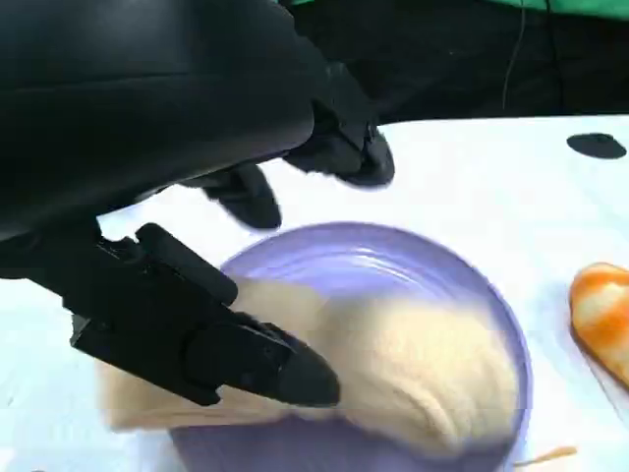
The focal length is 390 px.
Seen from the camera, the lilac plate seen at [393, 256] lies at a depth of 30 centimeters.
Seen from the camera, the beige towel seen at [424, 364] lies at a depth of 16 centimeters.
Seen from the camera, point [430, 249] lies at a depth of 28 centimeters.
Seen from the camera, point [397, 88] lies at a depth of 77 centimeters.
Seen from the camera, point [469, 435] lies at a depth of 16 centimeters.
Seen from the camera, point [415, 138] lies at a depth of 46 centimeters.
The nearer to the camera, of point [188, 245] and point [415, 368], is point [415, 368].
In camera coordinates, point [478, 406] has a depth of 16 centimeters.
